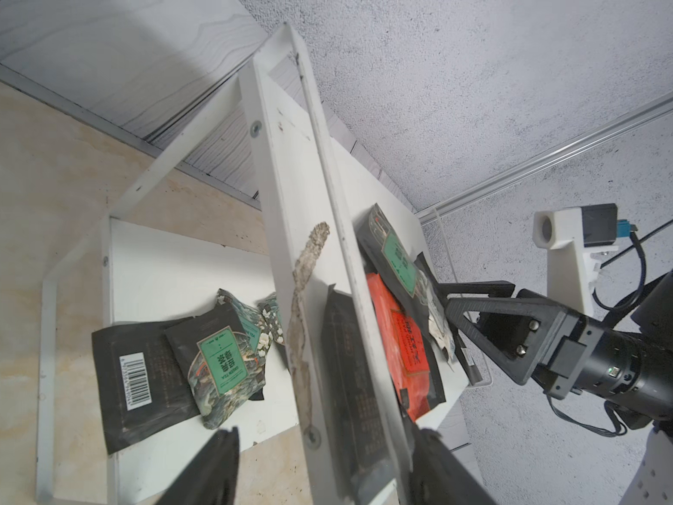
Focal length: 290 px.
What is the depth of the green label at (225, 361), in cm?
24.9
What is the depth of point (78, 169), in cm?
37.1
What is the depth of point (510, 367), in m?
0.221
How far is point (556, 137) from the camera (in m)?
0.668
